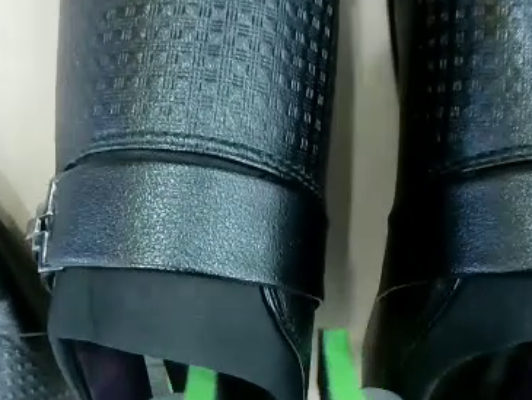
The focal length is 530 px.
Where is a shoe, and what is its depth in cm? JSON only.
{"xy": [182, 224], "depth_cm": 10.5}
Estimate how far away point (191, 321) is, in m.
0.105
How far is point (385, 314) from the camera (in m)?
0.137
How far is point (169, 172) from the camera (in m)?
0.106
